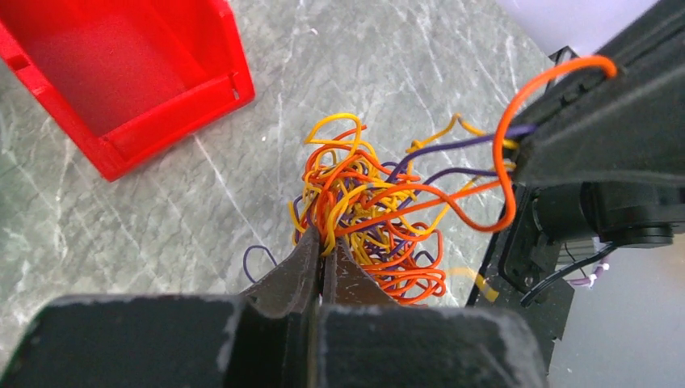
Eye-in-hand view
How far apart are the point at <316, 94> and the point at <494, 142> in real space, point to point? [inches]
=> 10.3
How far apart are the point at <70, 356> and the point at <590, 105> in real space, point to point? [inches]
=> 3.8
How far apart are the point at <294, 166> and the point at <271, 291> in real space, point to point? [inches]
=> 8.9
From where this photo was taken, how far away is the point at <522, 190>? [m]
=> 0.410
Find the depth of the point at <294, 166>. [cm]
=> 30.3
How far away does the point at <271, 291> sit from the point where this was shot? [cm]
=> 8.2
